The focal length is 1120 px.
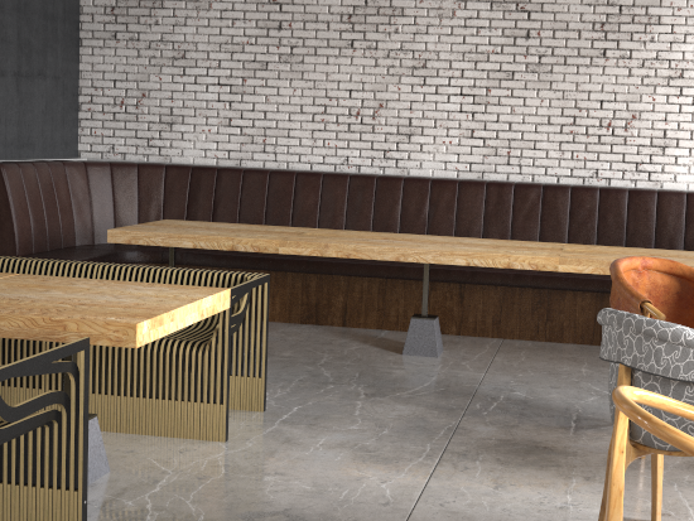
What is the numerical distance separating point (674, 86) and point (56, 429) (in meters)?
6.24

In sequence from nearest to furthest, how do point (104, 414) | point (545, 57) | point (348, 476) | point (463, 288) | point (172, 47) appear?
point (348, 476)
point (104, 414)
point (463, 288)
point (545, 57)
point (172, 47)

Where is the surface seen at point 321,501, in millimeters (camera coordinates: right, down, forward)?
(-101, 963, 4502)

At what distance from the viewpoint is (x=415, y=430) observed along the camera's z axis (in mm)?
5601

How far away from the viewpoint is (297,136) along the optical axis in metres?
9.44

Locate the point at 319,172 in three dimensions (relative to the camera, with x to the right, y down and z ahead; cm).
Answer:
(-21, -71, 900)

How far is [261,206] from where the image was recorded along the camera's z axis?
9.03 metres

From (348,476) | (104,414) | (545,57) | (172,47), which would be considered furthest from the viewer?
(172,47)

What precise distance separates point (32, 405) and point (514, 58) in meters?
6.10

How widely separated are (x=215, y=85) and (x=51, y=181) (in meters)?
1.73

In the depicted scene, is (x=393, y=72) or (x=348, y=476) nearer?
(x=348, y=476)

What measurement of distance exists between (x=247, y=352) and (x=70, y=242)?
3.34 meters

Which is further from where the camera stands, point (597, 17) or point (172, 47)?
point (172, 47)

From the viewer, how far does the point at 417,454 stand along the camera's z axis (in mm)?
5182

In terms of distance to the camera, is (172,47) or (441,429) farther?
(172,47)

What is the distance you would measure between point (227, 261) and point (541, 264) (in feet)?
8.97

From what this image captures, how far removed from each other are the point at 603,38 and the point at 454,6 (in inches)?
48.4

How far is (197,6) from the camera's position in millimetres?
9520

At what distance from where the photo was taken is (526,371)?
7.10m

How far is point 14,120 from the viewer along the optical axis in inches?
348

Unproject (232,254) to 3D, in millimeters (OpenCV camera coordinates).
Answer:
(-864, -49, 8637)

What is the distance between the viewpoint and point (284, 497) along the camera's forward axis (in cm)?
454

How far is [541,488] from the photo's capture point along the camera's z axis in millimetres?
4721
